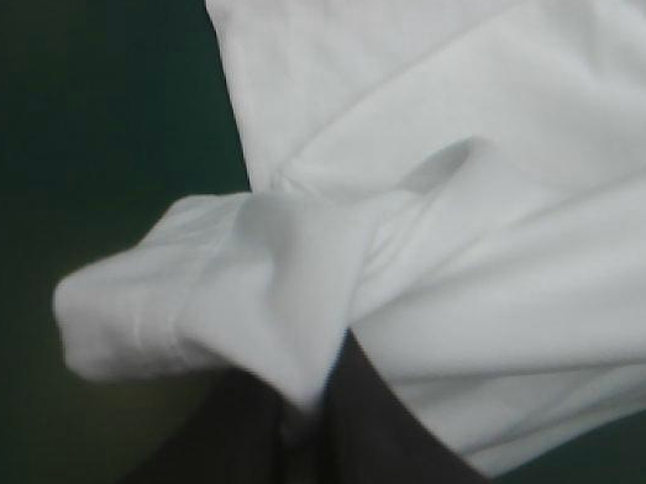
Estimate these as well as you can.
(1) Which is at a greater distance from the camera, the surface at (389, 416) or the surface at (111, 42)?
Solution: The surface at (111, 42).
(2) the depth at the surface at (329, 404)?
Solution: 8.8 centimetres.
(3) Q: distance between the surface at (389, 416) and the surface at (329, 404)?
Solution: 0.9 centimetres.
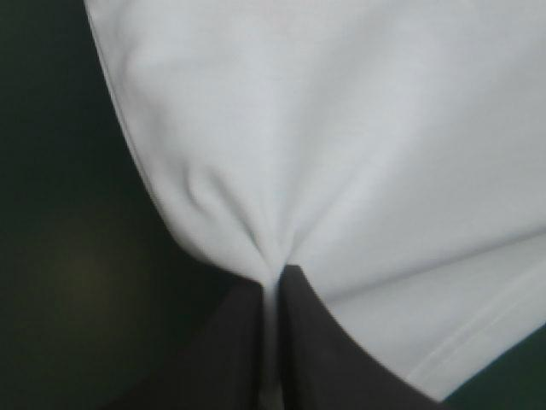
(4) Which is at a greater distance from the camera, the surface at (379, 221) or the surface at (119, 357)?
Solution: The surface at (119, 357).
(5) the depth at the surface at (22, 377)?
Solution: 23.3 centimetres.
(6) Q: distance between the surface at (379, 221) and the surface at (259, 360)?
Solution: 8.4 centimetres.
